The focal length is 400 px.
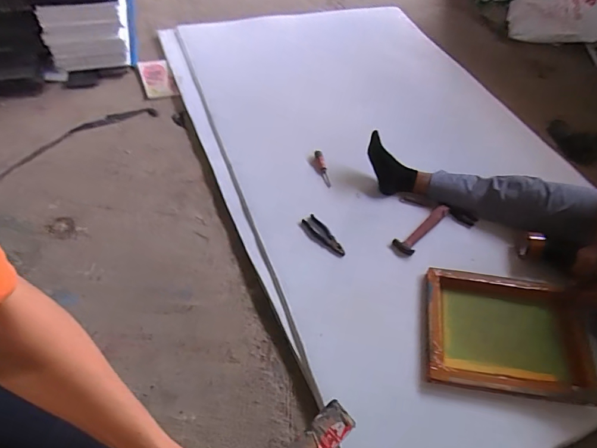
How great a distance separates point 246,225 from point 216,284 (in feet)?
0.74

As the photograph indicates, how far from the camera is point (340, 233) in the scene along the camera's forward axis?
1311 mm

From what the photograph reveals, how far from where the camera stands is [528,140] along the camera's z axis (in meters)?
1.67

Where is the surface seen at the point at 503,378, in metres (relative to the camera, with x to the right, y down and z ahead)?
(0.548, 0.414, 0.974)

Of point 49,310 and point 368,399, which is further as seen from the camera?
point 368,399

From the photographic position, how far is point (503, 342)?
1123mm

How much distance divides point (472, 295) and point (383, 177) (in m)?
0.56

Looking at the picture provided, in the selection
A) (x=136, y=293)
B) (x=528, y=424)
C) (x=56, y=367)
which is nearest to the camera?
(x=56, y=367)

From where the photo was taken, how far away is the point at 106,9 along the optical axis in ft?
5.58

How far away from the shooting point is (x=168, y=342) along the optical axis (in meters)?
1.13

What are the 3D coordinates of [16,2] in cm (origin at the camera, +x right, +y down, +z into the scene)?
(-103.5, -82.3, 168.3)

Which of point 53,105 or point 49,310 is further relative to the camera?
point 53,105

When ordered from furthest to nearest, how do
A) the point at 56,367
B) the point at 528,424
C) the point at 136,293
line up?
1. the point at 136,293
2. the point at 528,424
3. the point at 56,367

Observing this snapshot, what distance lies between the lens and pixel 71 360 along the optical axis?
0.35 m

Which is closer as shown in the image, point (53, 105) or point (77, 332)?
point (77, 332)

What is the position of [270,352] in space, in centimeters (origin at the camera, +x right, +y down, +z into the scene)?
(-7.1, 36.0, 110.9)

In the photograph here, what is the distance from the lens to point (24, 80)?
1.78 metres

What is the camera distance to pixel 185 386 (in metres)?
1.05

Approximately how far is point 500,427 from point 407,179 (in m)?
0.86

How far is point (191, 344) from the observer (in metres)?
1.13

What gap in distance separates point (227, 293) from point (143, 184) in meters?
0.57

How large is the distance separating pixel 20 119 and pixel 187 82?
2.179 feet

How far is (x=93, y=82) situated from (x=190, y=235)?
0.96m
